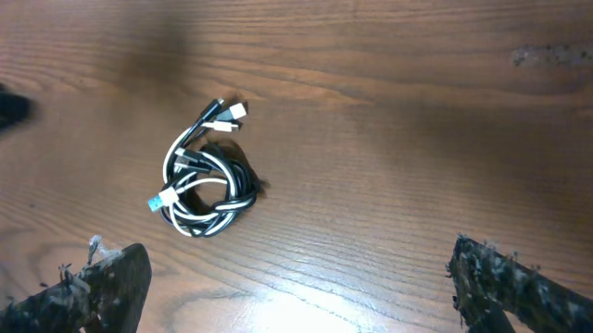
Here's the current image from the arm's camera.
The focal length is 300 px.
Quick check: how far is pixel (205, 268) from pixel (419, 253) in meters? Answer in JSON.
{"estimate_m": 0.190}

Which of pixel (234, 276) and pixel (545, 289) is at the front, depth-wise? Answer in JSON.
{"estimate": "pixel (545, 289)"}

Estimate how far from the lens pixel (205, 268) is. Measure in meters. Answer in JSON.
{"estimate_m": 0.284}

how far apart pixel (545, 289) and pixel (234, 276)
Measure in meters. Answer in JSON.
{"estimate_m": 0.243}

